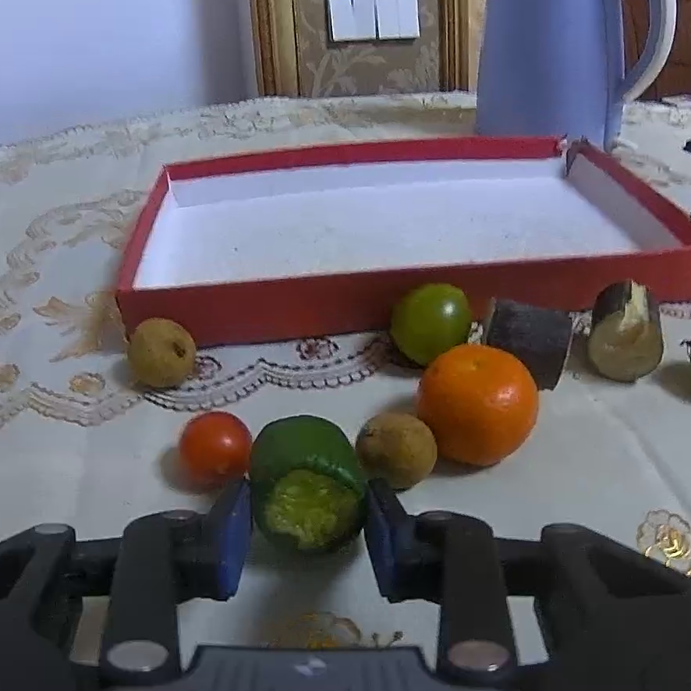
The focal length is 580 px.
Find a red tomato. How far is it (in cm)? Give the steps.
Pixel: (214, 444)
Opposite edges: (181, 461), (250, 433)
Span in the image = √((250 - 181)² + (461 - 433)²) = 74 px
Actual span ≈ 2.6 cm
Distance = focal length × actual span / span in the image = 580 × 2.6 / 74 = 20.4 cm
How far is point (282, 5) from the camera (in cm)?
83.9
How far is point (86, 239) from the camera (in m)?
0.380
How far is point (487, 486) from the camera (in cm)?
19.1
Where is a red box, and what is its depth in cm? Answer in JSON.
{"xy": [306, 240], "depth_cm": 34.9}
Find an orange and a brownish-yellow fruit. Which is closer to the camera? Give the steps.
Orange: at (479, 395), depth ≈ 18.7 cm
Brownish-yellow fruit: at (158, 352), depth ≈ 23.5 cm
Depths: 18.7 < 23.5
Closer to the camera: orange
